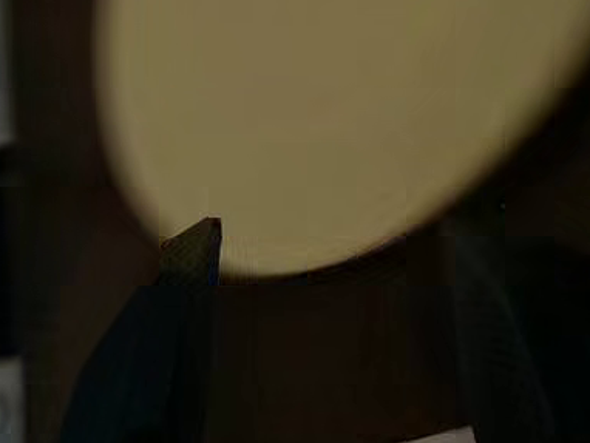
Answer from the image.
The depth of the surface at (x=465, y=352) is 0.099 m.
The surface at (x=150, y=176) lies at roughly 0.213 m from the camera.
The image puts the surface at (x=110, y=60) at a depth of 0.255 m.
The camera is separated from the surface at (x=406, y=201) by 0.124 m.
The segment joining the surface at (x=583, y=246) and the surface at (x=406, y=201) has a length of 0.032 m.
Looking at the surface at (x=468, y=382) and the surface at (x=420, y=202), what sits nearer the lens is the surface at (x=468, y=382).
